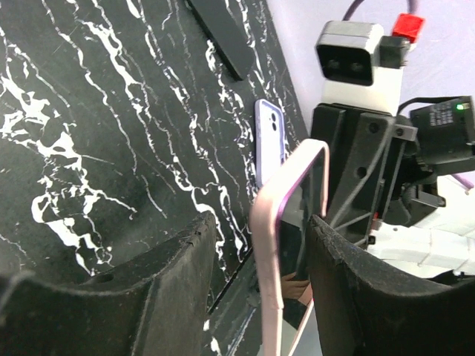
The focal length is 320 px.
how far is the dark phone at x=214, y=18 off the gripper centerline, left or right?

I'd say 6.9 cm left.

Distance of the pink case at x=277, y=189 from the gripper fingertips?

1.7 cm away.

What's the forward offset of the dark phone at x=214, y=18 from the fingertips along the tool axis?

Around 38.1 cm forward.

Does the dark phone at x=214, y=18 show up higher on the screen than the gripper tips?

Yes.

